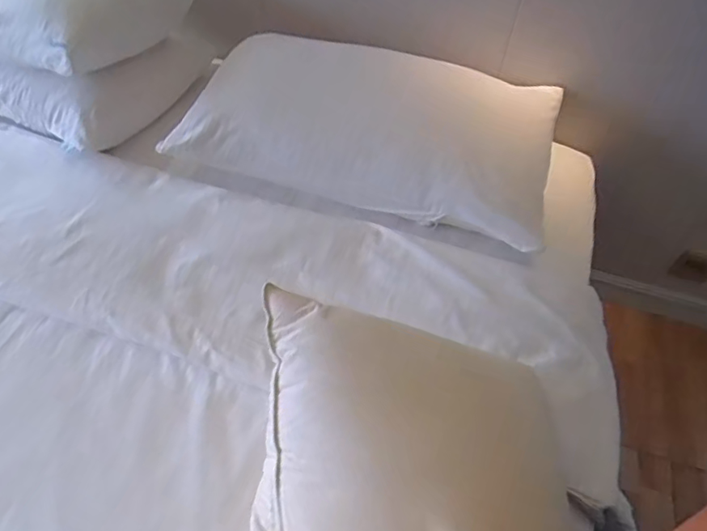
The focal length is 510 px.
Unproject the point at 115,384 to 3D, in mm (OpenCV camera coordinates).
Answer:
(-359, 178, 762)

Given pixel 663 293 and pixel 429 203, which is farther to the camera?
pixel 663 293

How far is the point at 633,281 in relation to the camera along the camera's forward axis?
1529 millimetres

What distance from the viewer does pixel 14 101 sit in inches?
42.74

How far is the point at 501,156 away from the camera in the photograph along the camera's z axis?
1.142 m

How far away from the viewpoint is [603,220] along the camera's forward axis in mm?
1428

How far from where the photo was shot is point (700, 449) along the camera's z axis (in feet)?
4.278

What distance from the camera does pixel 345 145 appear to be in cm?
100.9

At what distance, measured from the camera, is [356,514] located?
19.52 inches

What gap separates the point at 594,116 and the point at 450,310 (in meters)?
0.676

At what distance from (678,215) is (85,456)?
4.814 ft

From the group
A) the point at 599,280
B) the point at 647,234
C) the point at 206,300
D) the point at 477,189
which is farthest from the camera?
the point at 599,280

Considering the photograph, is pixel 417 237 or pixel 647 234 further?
pixel 647 234

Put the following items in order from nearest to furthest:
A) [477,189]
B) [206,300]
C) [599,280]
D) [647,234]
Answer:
[206,300], [477,189], [647,234], [599,280]

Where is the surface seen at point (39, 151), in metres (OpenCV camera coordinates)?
(-0.645, -0.233, 1.038)

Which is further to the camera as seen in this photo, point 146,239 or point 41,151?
point 41,151

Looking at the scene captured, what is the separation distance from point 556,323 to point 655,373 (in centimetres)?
83.1

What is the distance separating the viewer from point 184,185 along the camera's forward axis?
101.2 centimetres

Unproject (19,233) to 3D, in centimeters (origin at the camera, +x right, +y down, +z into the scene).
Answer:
(-59.0, -5.6, 89.5)

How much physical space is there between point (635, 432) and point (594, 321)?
2.204ft

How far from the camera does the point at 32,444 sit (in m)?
0.694

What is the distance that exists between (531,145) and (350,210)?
45.8cm

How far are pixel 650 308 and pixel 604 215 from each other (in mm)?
375
